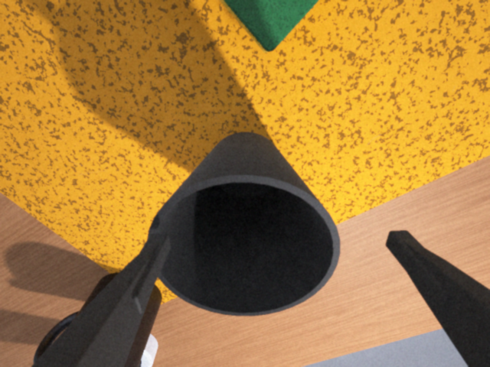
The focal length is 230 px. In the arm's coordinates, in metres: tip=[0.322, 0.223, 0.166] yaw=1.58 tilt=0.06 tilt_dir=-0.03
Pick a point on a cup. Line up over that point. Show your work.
Cup: pixel (246, 232)
Spot straight below the gripper: (263, 149)
Error right in the picture ≈ -0.013 m
Error up in the picture ≈ -0.049 m
Picture right, in the arm's axes = (cos(yaw), sin(yaw)) = (cos(1.58), sin(1.58)) = (-0.009, 1.000)
Picture up, in the arm's axes = (-sin(yaw), cos(yaw)) = (-1.000, -0.009)
Move = error right · picture right + error up · picture up = -0.013 · (-0.009, 1.000) + (-0.049) · (-1.000, -0.009) = (0.049, -0.013) m
New position = tip + move = (0.322, 0.223) + (0.049, -0.013) = (0.371, 0.210) m
Distance to move = √(0.049² + (-0.013)²) = 0.051 m
Lined up already (within 0.02 m)? 0.051 ≥ 0.02, so no
